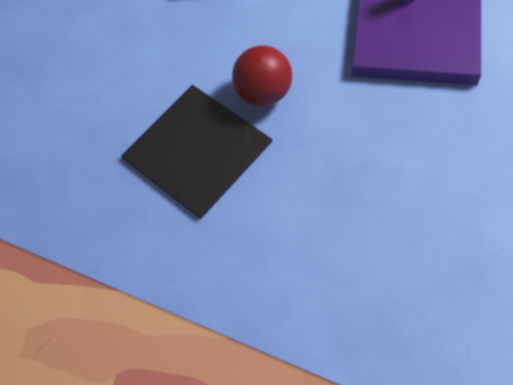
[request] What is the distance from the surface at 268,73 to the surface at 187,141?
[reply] 75 mm
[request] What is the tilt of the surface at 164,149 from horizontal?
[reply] 0 deg
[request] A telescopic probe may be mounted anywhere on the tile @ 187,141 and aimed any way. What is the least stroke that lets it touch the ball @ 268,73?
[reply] 11 mm
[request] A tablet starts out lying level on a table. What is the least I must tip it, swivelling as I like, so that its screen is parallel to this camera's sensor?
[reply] 26 deg
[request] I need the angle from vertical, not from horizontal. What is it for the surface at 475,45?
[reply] 89 deg
